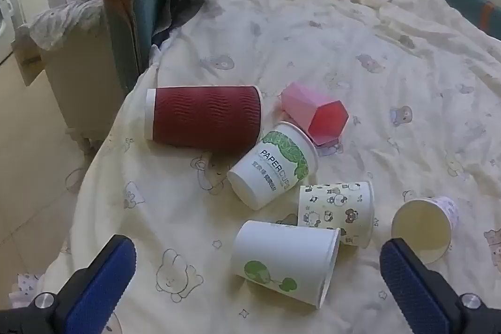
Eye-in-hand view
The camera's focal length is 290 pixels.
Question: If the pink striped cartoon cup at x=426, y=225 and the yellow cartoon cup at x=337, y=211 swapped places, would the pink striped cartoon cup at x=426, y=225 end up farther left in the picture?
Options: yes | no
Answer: yes

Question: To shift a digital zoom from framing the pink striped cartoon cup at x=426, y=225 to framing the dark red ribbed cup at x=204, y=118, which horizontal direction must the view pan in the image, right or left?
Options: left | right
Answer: left

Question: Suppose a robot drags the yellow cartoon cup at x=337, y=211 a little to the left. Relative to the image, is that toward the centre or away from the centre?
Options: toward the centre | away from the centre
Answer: toward the centre

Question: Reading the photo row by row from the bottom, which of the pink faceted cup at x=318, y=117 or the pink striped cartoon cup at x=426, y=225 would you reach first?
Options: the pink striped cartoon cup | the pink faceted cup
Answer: the pink striped cartoon cup

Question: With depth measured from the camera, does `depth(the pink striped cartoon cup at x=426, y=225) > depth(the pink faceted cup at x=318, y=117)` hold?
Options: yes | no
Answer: no

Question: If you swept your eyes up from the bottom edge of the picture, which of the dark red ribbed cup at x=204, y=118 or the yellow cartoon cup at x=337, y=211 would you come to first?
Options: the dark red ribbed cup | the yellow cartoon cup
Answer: the yellow cartoon cup

